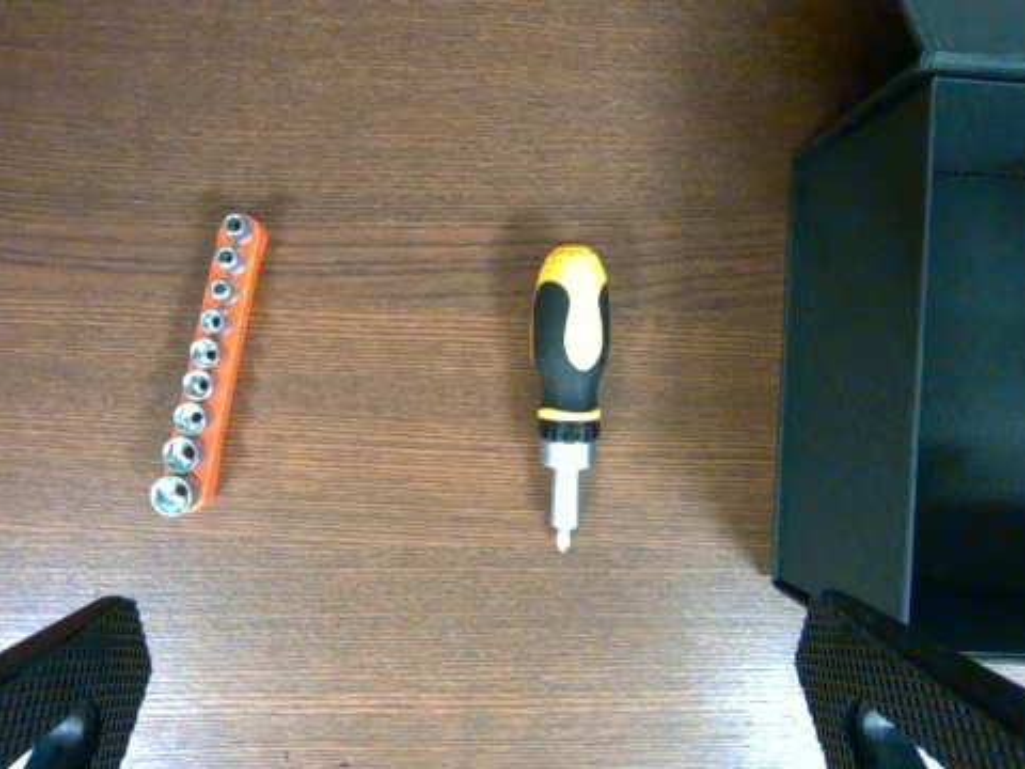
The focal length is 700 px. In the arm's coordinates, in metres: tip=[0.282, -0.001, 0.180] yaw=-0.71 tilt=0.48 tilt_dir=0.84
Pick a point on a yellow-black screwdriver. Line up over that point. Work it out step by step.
Yellow-black screwdriver: at (569, 334)
Spot straight below the gripper: (470, 480)
Gap right in the picture ≈ 0.036 m
Gap up in the picture ≈ 0.058 m
Picture right, in the arm's axes = (cos(yaw), sin(yaw)) = (cos(-0.71), sin(-0.71)) = (0.758, -0.652)
Picture up, in the arm's axes = (-sin(yaw), cos(yaw)) = (0.652, 0.758)
Move = gap right × picture right + gap up × picture up = 0.036 × (0.758, -0.652) + 0.058 × (0.652, 0.758) = (0.065, 0.020) m
Target = tip + move = (0.282, -0.001) + (0.065, 0.020) = (0.347, 0.019) m
Distance to move = √(0.065² + 0.020²) = 0.068 m
Lined up already (within 0.02 m)? 0.068 ≥ 0.02, so no
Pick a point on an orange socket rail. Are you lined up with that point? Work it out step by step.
Orange socket rail: at (193, 449)
Spot straight below the gripper: (470, 480)
Gap right in the picture ≈ -0.109 m
Gap up in the picture ≈ 0.013 m
Picture right, in the arm's axes = (cos(yaw), sin(yaw)) = (cos(-0.71), sin(-0.71)) = (0.758, -0.652)
Picture up, in the arm's axes = (-sin(yaw), cos(yaw)) = (0.652, 0.758)
Move = gap right × picture right + gap up × picture up = -0.109 × (0.758, -0.652) + 0.013 × (0.652, 0.758) = (-0.074, 0.081) m
Target = tip + move = (0.282, -0.001) + (-0.074, 0.081) = (0.208, 0.080) m
Distance to move = √((-0.074)² + 0.081²) = 0.110 m
Lined up (within 0.02 m)? 0.110 ≥ 0.02, so no
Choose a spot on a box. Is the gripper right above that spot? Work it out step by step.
Box: at (968, 505)
Spot straight below the gripper: (470, 480)
Gap right in the picture ≈ 0.210 m
Gap up in the picture ≈ -0.009 m
Picture right, in the arm's axes = (cos(yaw), sin(yaw)) = (cos(-0.71), sin(-0.71)) = (0.758, -0.652)
Picture up, in the arm's axes = (-sin(yaw), cos(yaw)) = (0.652, 0.758)
Move = gap right × picture right + gap up × picture up = 0.210 × (0.758, -0.652) + (-0.009) × (0.652, 0.758) = (0.153, -0.144) m
Target = tip + move = (0.282, -0.001) + (0.153, -0.144) = (0.435, -0.145) m
Distance to move = √(0.153² + (-0.144)²) = 0.210 m
Lined up (within 0.02 m)? 0.210 ≥ 0.02, so no
